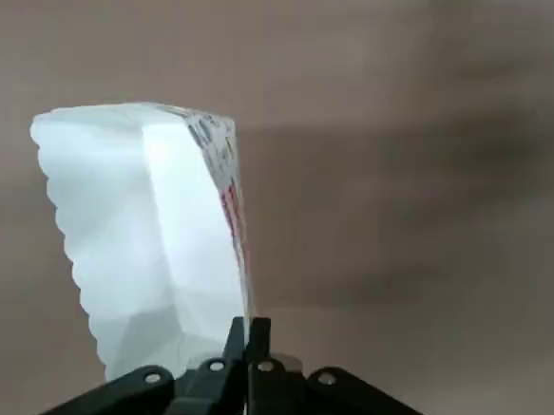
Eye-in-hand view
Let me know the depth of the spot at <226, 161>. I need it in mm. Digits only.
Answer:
145
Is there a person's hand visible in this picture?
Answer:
No, there is no hand in view.
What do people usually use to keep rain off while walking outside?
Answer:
An umbrella
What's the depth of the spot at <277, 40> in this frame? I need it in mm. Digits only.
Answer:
223
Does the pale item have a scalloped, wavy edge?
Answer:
Yes, it does.
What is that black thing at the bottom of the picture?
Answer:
A robot gripper
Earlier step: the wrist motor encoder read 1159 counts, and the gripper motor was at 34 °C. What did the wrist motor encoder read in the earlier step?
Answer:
1159 counts
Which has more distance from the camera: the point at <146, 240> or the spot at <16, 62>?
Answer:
spot at <16, 62>
